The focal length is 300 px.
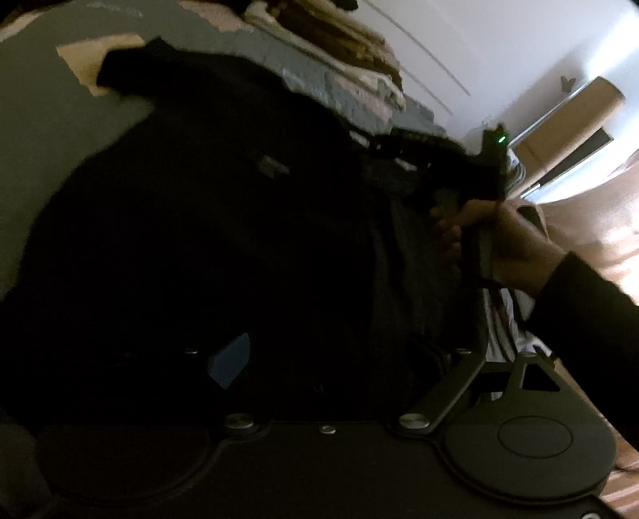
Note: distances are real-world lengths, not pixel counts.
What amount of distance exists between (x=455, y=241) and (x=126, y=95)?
0.413 m

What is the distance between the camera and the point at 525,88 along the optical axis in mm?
1262

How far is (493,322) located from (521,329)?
0.085 meters

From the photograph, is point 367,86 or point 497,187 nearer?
point 497,187

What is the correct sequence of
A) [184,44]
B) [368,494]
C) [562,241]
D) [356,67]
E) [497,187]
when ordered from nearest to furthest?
[368,494] → [497,187] → [184,44] → [356,67] → [562,241]

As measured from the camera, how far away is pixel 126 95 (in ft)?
0.816

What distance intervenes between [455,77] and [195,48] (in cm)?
133.1

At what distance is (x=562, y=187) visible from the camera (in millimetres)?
1304

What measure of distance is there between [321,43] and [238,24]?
0.916ft

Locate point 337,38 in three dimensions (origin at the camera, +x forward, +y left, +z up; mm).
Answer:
(758, -37, 722)

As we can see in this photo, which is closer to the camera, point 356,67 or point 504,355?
point 504,355

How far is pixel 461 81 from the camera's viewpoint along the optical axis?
1228 mm

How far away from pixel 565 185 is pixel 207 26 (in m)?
1.882

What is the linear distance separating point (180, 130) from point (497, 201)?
0.336m

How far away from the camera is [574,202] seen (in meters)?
1.162

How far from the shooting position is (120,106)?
0.238 metres

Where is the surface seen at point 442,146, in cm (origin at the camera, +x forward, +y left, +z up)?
(27.7, -12.2, 12.1)

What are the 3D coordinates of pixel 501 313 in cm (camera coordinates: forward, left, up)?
(57.0, -38.7, -11.2)

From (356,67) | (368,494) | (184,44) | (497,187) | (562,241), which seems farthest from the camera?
(562,241)

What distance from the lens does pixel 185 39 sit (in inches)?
15.80

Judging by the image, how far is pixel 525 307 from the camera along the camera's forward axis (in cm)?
53.6

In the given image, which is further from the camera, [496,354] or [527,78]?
[527,78]

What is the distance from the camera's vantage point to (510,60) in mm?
1115
